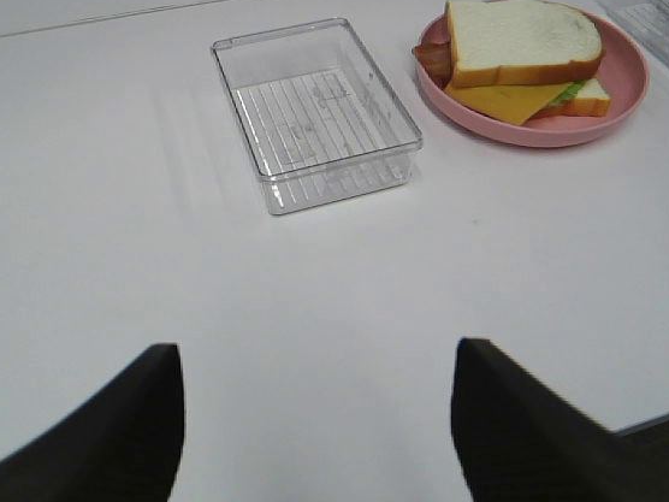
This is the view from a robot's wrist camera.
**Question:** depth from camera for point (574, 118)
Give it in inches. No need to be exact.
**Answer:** 21 inches

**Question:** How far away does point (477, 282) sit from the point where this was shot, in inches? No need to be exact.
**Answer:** 17 inches

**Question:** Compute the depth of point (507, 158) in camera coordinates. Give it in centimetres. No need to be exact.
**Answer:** 52 centimetres

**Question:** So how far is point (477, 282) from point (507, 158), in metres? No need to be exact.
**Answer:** 0.14 metres

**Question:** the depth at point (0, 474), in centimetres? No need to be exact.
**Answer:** 7 centimetres

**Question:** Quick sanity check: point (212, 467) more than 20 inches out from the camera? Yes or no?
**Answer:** no

